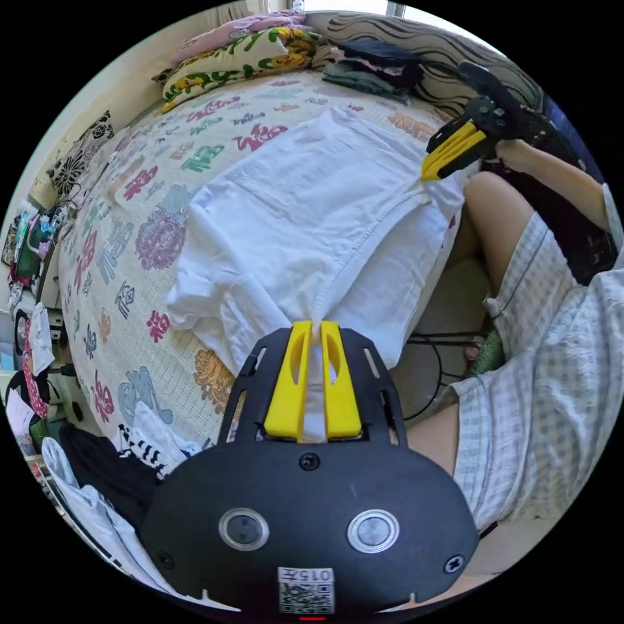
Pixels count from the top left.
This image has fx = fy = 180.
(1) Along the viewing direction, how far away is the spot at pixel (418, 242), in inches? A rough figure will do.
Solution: Roughly 10 inches.
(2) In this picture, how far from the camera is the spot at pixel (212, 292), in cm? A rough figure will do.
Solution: Approximately 21 centimeters.
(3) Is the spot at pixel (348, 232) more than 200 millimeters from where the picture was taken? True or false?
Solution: true
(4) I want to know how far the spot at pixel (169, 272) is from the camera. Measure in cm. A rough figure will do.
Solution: Around 24 centimeters.
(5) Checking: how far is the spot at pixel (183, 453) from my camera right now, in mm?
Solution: Roughly 183 millimeters.
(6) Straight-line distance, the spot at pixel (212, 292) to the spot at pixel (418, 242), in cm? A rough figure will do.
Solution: Around 31 centimeters.
